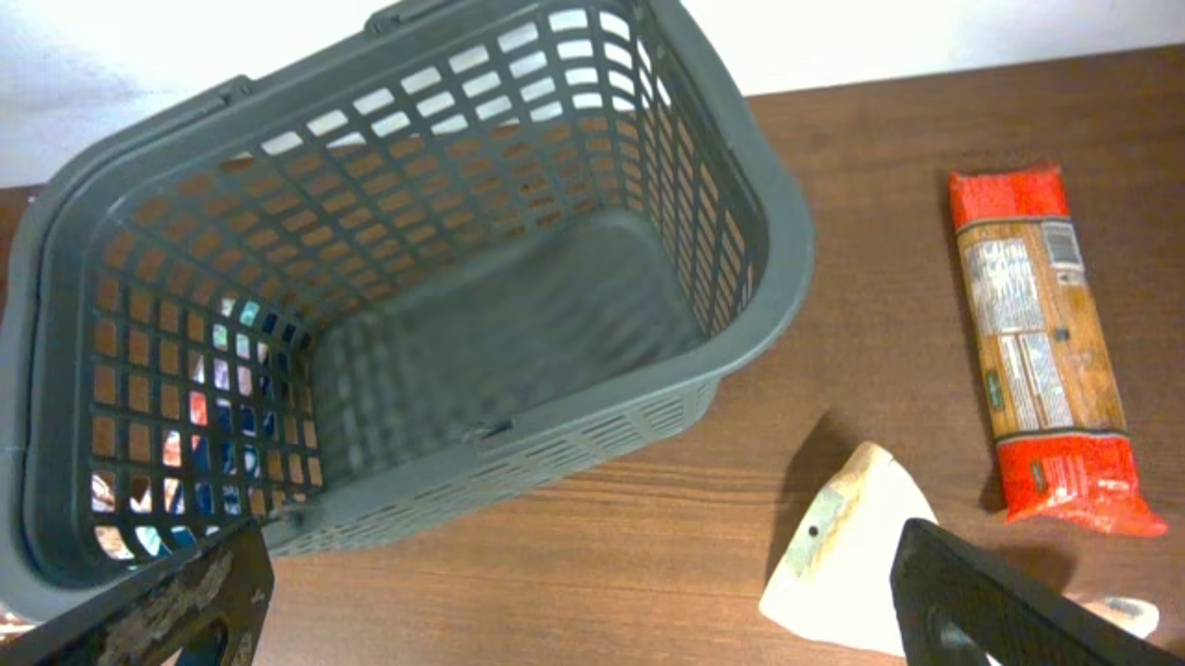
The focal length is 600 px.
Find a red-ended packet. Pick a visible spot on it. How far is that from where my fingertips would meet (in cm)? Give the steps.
Where the fingertips would meet: at (586, 551), depth ~ 9.5 cm
Red-ended packet: at (1060, 426), depth ~ 42.9 cm
Ahead = object depth - fingertip depth = 42.9 - 9.5 = 33.4 cm
Right of the fingertips ~ 34.1 cm
Down from the fingertips ~ 3.4 cm
Straight-line distance = sqrt(ahead**2 + right**2 + down**2) = sqrt(33.4**2 + 34.1**2 + 3.4**2) = 47.9 cm
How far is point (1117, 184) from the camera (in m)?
0.524
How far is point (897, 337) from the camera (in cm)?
51.4
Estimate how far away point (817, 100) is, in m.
0.621
